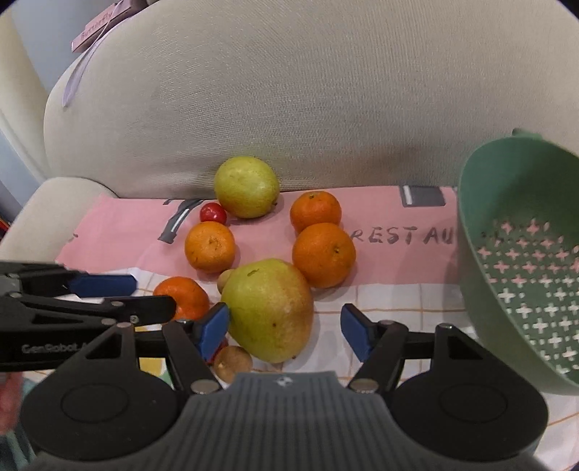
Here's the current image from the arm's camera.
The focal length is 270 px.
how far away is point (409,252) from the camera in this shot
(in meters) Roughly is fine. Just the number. 0.20
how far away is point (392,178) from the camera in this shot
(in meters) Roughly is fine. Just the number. 0.26
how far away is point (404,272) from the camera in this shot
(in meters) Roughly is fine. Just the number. 0.19
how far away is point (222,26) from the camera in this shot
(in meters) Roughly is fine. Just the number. 0.21
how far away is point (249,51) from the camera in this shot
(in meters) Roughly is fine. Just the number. 0.22
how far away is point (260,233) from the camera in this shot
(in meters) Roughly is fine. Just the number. 0.26
